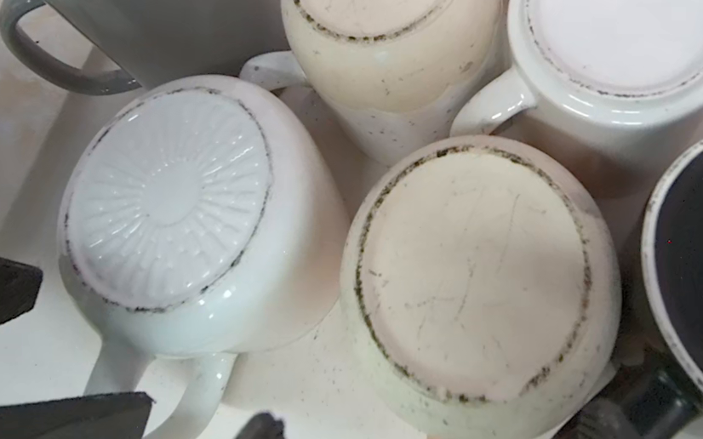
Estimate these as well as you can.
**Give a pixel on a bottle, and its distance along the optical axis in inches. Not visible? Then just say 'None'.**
None

**Where in the image do you see a white mug, and how far from the camera (in inches)? Not visible? Then just say 'None'.**
(x=626, y=15), 7.1 in

**How far away does the spot at (x=432, y=94) sit from the point where this was shot (inches)?**
8.1 in

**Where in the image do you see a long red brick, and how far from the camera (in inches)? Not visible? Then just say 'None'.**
None

